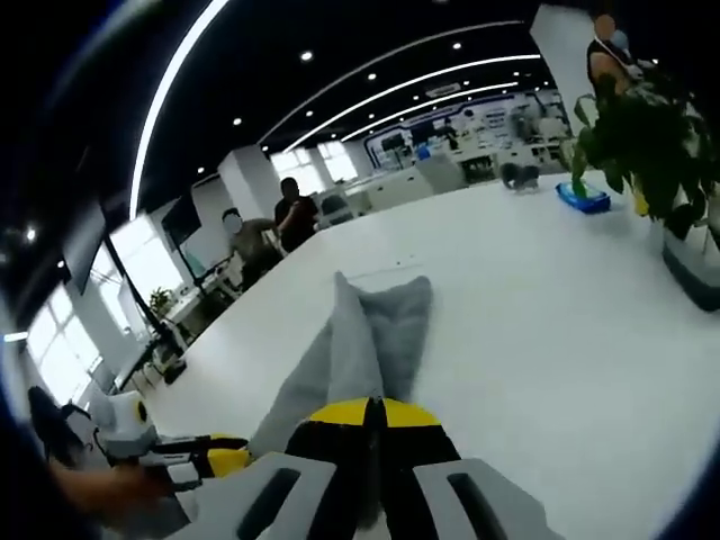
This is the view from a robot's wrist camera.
Relative to pixel column 244, row 407, pixel column 243, row 160 is further back by 291.9 cm.
Between pixel column 323, row 318 and pixel column 555, row 272, the one closer to the camera is pixel column 555, row 272.
The direct distance between pixel column 243, row 160 and pixel column 532, row 376 works out to 440.5 cm.
Looking through the camera, pixel column 505, row 379 is about 18.3 cm away.
